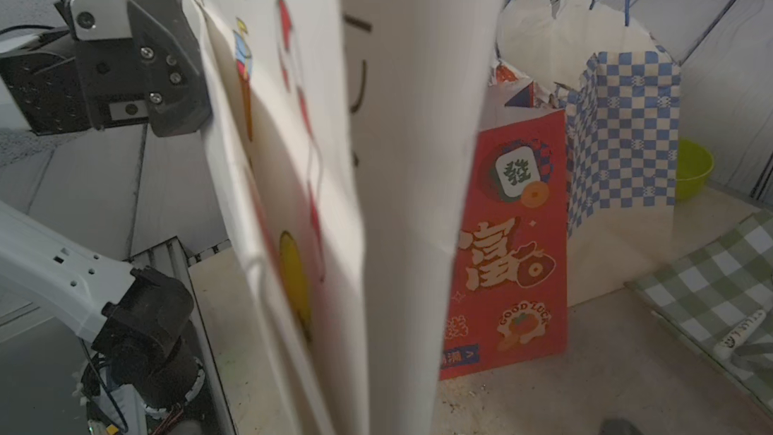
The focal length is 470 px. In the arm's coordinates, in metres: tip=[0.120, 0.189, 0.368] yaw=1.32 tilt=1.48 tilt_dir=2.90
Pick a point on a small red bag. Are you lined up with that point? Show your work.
Small red bag: at (515, 238)
Where the gripper would land, going straight down: (409, 430)
Offset right in the image ≈ 0.064 m
Offset up in the image ≈ 0.283 m
Image right, in the arm's axes = (cos(yaw), sin(yaw)) = (cos(1.32), sin(1.32)) = (0.248, 0.969)
Image up, in the arm's axes = (-sin(yaw), cos(yaw)) = (-0.969, 0.248)
Move = offset right × image right + offset up × image up = 0.064 × (0.248, 0.969) + 0.283 × (-0.969, 0.248) = (-0.258, 0.132) m
Target = tip + move = (0.120, 0.189) + (-0.258, 0.132) = (-0.138, 0.321) m
Distance to move = √((-0.258)² + 0.132²) = 0.290 m
Lined up (within 0.02 m)? 0.290 ≥ 0.02, so no
